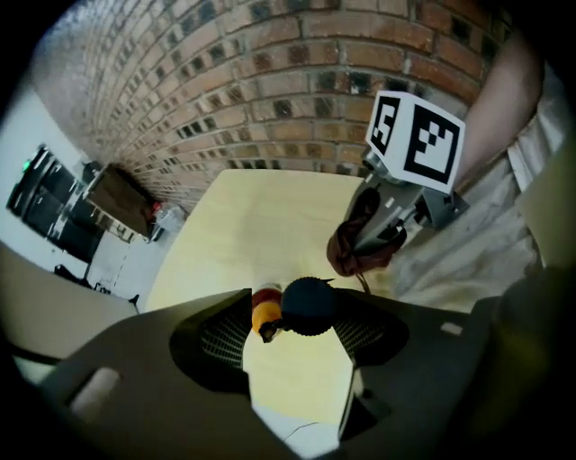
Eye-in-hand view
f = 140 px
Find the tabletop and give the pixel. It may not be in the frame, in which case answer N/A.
(262, 224)

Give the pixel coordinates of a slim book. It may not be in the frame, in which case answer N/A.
N/A

